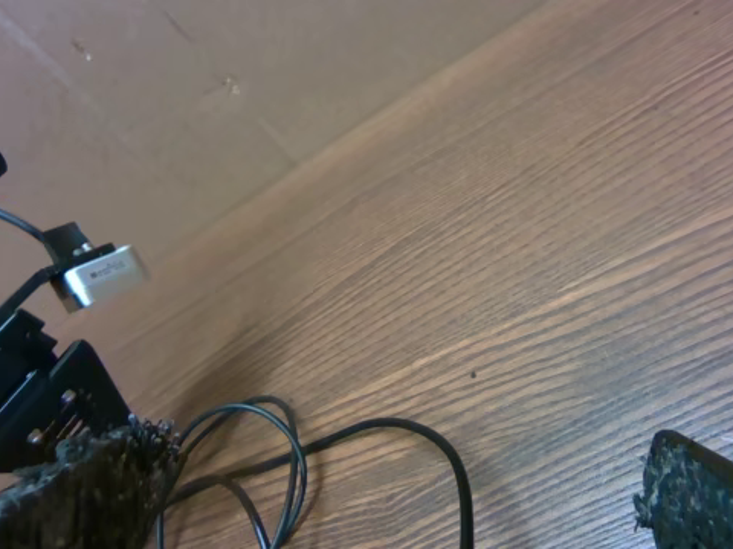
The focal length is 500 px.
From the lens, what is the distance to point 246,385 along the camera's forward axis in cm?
38.6

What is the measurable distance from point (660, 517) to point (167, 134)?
0.620m

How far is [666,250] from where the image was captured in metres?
0.242

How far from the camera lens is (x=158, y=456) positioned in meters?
0.095

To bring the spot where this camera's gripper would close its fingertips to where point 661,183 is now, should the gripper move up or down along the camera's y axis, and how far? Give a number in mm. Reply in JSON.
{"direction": "up", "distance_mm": 87}

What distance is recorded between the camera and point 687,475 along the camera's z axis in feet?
0.253

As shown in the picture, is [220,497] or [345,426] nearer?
[345,426]

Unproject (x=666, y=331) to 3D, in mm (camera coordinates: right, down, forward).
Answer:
(138, 26, 217)

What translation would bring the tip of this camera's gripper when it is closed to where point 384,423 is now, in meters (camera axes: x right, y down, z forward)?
(0.003, 0.050, 0.186)

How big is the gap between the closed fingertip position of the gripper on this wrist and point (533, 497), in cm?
14.4

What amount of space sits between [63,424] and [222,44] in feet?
1.397

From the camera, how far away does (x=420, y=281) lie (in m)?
0.342

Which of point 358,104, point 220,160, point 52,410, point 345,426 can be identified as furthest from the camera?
point 220,160

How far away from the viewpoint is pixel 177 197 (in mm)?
645

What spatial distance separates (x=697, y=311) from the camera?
0.214 meters

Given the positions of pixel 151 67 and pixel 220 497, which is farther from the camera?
pixel 151 67

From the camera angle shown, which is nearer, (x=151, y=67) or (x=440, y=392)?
(x=440, y=392)

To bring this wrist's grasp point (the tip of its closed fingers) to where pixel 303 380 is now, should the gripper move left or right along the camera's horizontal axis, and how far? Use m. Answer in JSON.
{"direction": "left", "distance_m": 0.051}

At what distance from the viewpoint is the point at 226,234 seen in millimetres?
609

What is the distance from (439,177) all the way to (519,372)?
8.26 inches

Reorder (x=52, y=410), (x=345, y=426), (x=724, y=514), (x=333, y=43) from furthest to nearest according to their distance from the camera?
(x=333, y=43)
(x=345, y=426)
(x=52, y=410)
(x=724, y=514)

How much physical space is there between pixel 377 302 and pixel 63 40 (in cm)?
44.8

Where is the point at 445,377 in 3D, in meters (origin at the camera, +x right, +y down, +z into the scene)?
(0.045, 0.058, 0.277)

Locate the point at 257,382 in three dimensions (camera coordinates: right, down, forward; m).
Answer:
(-0.081, 0.081, 0.379)

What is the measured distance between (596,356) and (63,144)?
2.030ft

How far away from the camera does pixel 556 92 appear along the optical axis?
391 millimetres

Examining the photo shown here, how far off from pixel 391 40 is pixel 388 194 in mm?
205
